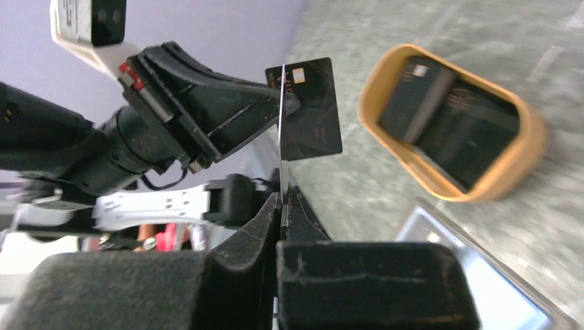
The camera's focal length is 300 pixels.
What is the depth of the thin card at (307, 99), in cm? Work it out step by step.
Real size ≈ 7.8 cm
Edge pixels: (303, 61), (314, 156)
Size in pixels = √((314 − 303)² + (156 − 61)²) = 96 px
Distance from the camera = focal length × real size ÷ size in pixels = 300 × 7.8 ÷ 96 = 24.4 cm
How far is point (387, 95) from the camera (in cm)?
36.0
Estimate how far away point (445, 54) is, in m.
0.323
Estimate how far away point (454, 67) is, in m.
0.267
